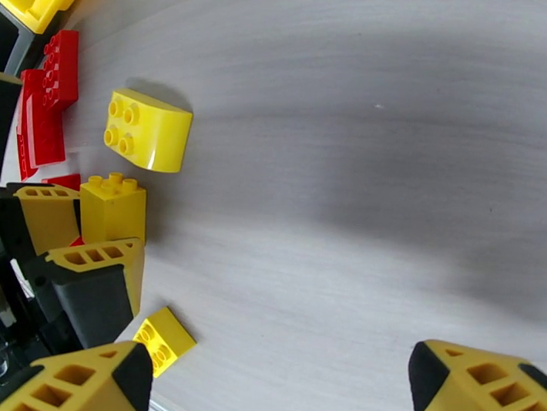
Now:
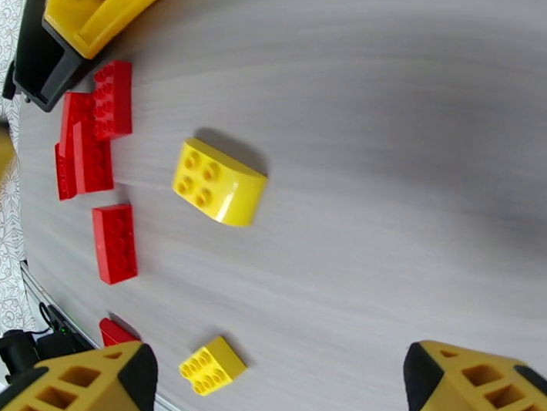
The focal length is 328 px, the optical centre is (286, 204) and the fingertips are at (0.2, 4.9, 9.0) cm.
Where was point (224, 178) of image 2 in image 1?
[145, 118]
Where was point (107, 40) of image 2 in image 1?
[54, 13]
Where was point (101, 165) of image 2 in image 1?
[53, 137]
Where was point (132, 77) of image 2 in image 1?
[79, 43]
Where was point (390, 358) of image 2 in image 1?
[356, 330]
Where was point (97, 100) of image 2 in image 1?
[47, 72]
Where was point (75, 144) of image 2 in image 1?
[28, 119]
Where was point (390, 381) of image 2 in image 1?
[357, 356]
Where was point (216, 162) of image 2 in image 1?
[137, 102]
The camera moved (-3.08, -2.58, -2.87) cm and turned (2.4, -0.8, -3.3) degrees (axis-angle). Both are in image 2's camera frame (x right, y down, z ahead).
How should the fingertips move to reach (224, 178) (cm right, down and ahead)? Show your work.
In image 1: (145, 118)
Lens distortion: too large to triangulate
Depth by eye ≈ 17.4 cm
Right of the camera = (x - centre x) * depth / focal length = (224 - 286) * 17.4 / 328 = -3.3 cm
Down from the camera = (y - centre y) * depth / focal length = (178 - 204) * 17.4 / 328 = -1.4 cm
From the fingertips = (right, down, depth) - fingertips = (-3.3, -1.4, 17.4) - (0.2, 4.9, 9.0) = (-3.5, -6.3, 8.4) cm
Between the fingers? no
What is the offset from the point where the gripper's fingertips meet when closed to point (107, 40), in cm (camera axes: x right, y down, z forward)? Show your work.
In image 1: (54, 13)
Lens distortion: too large to triangulate
Depth by eye ≈ 20.7 cm
Right of the camera ≈ -14.6 cm
Down from the camera ≈ -13.3 cm
From the fingertips = (right, down, depth) - fingertips = (-14.6, -13.3, 20.7) - (0.2, 4.9, 9.0) = (-14.8, -18.2, 11.7) cm
Between the fingers? no
